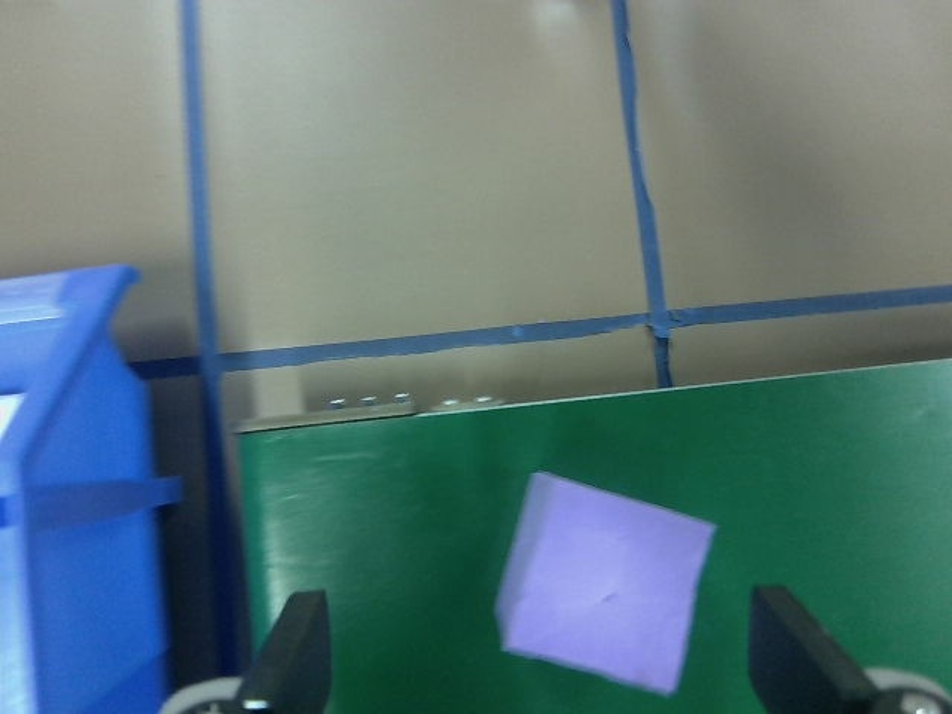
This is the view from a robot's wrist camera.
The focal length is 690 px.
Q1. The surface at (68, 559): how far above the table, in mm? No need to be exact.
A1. 32 millimeters.

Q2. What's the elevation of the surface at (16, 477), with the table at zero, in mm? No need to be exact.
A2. 64 millimeters.

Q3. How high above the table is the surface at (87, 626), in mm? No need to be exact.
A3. 19 millimeters.

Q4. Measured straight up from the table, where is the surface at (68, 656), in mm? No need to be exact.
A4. 35 millimeters.

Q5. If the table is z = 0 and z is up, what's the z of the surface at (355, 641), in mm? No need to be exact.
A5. 0 millimeters.

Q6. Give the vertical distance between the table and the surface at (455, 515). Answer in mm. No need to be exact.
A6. 0 millimeters.

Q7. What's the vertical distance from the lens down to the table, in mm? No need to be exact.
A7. 296 millimeters.

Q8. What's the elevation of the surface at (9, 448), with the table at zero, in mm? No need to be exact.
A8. 59 millimeters.

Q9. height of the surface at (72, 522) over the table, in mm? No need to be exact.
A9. 29 millimeters.

